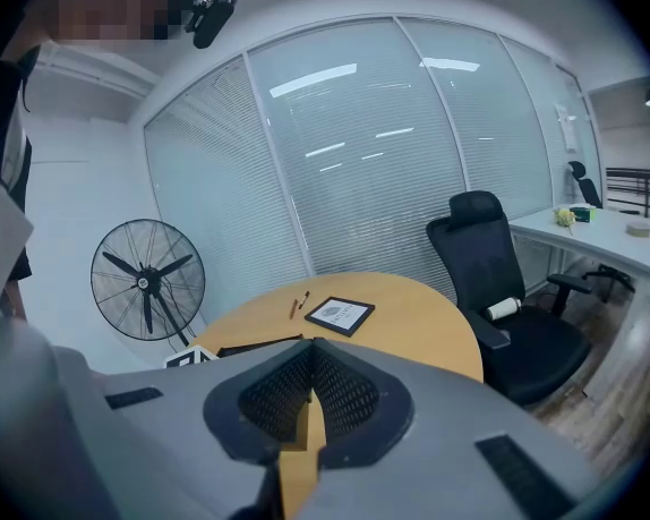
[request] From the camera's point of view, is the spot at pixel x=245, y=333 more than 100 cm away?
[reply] nope
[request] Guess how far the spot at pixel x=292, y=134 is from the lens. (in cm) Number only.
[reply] 83.0
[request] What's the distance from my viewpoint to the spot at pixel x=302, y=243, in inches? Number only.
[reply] 39.7
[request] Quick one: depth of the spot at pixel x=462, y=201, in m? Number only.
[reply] 0.712
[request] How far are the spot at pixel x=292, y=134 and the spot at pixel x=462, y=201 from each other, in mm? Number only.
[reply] 976
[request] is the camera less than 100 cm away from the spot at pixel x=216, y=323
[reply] yep
